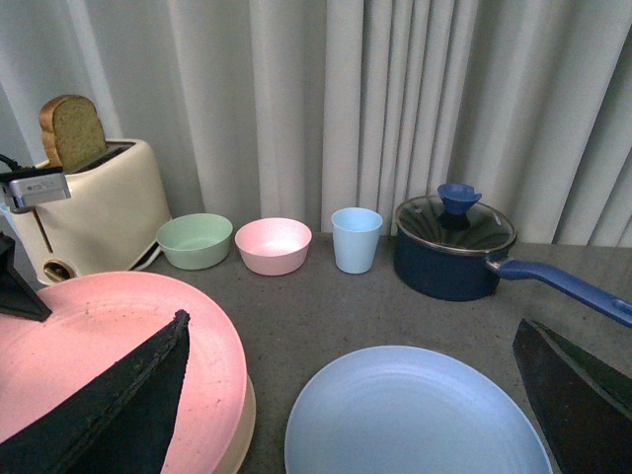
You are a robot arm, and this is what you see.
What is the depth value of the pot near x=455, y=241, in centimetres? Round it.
around 52 centimetres
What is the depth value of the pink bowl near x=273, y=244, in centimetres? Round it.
around 65 centimetres
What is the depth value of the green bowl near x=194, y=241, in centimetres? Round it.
around 66 centimetres
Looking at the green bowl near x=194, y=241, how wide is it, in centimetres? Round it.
around 11 centimetres
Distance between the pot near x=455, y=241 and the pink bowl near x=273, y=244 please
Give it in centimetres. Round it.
around 28 centimetres
